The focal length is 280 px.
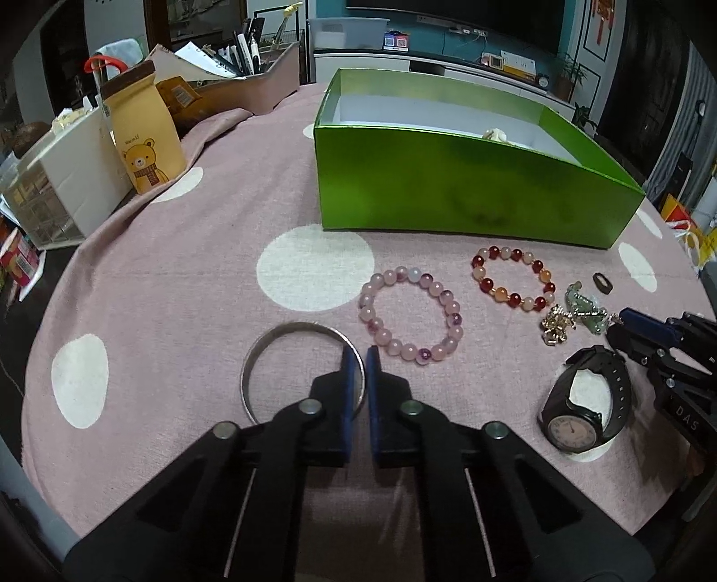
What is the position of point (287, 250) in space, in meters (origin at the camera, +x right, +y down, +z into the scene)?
(-0.045, -0.021, 0.171)

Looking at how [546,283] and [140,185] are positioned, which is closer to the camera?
[546,283]

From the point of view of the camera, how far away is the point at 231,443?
0.202 ft

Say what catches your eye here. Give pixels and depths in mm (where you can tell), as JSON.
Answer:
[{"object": "pink dotted cloth", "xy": [179, 278], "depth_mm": 156}, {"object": "silver bangle", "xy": [266, 341]}]

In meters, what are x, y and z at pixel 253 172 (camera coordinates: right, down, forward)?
(-0.098, -0.104, 0.229)

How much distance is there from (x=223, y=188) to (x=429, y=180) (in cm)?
17.7

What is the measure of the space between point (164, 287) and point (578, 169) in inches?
11.26

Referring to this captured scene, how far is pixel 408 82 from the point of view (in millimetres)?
253

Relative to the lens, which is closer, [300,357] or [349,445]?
[349,445]

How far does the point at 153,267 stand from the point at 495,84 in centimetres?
212.8

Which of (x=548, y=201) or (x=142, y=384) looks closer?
(x=142, y=384)

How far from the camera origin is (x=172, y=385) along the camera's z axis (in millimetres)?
114

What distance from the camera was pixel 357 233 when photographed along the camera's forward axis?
18.1cm

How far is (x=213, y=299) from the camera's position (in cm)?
14.7

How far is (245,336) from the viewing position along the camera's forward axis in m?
0.135

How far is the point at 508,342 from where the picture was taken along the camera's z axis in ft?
0.445

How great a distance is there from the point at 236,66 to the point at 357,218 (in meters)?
0.332

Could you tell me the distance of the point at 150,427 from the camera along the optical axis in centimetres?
9.9
